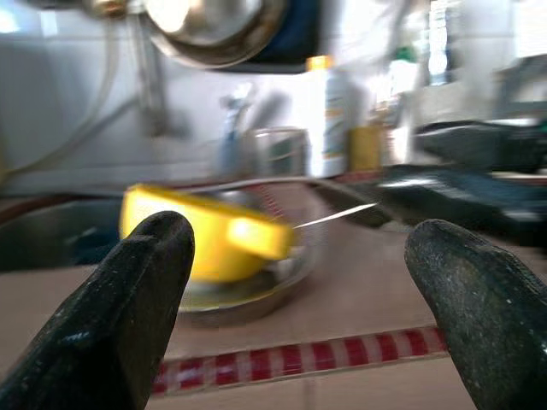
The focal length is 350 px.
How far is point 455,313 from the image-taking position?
0.08m

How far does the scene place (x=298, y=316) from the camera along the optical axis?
241 mm

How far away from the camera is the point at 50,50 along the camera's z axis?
63.9 cm

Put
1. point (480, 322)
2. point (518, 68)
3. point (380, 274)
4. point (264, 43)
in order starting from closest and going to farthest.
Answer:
point (480, 322) → point (380, 274) → point (264, 43) → point (518, 68)

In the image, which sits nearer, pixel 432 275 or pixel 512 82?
pixel 432 275

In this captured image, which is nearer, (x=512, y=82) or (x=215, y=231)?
(x=215, y=231)

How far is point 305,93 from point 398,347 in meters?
0.55

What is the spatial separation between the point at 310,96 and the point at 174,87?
27.3cm

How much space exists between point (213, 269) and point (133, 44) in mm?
587

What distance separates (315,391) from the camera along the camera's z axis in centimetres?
20.9

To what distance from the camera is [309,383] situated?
20.7 centimetres

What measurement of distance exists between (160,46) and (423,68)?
0.52 m

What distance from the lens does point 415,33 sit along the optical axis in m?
0.68

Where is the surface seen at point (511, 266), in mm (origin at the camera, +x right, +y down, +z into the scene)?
(49, 13, 70)

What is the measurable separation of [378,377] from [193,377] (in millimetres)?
113

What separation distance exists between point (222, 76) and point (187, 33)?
10.9 centimetres

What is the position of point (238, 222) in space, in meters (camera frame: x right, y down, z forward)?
(-0.023, 0.013, 0.213)

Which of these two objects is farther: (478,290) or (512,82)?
(512,82)

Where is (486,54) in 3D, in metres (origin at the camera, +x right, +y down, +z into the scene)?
(0.481, -0.337, 0.777)

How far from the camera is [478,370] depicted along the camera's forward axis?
0.233ft

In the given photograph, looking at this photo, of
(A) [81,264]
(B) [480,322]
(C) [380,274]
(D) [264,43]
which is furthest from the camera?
(D) [264,43]

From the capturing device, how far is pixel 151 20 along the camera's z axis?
621 mm

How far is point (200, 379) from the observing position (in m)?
0.20
